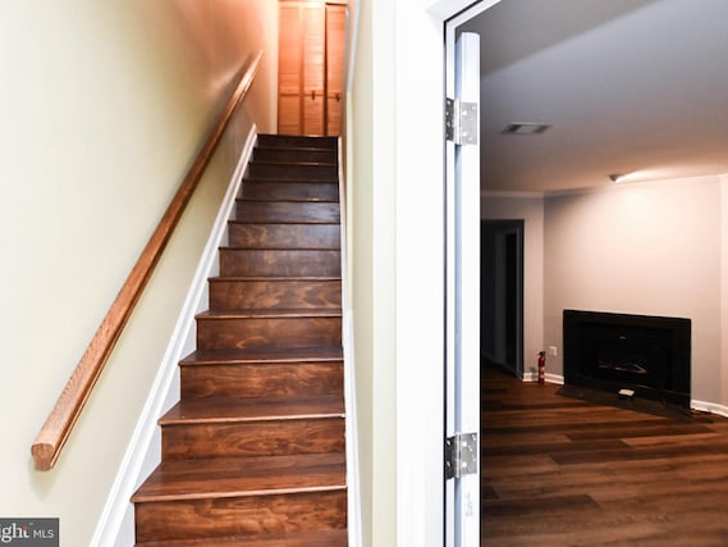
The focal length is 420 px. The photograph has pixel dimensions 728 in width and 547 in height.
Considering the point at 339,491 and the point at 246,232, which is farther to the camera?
the point at 246,232

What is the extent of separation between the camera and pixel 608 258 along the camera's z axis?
4.62 meters

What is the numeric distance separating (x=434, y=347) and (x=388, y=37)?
73 centimetres

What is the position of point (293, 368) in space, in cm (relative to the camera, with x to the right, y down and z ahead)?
(-35, 47, 213)

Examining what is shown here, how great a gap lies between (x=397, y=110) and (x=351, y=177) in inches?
48.3

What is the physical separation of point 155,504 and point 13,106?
53.8 inches

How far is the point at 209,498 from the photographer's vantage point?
1.60 metres

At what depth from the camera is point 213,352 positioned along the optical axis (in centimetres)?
227

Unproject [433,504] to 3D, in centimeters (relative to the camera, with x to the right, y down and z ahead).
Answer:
(15, 50, 92)

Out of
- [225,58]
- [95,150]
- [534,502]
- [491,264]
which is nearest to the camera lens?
[95,150]

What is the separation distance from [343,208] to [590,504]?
7.79ft

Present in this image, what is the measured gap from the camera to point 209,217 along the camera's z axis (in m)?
2.59

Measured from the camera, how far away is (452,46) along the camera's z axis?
0.94 m

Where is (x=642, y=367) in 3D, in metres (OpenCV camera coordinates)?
(3.03, 1.01, 4.48)

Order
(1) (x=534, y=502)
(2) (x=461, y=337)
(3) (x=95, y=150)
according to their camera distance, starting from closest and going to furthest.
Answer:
(2) (x=461, y=337) → (3) (x=95, y=150) → (1) (x=534, y=502)

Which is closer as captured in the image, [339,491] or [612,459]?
[339,491]

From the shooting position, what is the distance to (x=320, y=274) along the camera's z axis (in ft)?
9.05

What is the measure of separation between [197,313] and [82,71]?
129cm

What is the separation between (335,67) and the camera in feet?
17.8

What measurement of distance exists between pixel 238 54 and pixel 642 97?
283 centimetres

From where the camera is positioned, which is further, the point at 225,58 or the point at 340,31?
the point at 340,31

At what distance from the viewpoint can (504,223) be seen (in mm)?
5563

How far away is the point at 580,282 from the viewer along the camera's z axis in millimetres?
4884
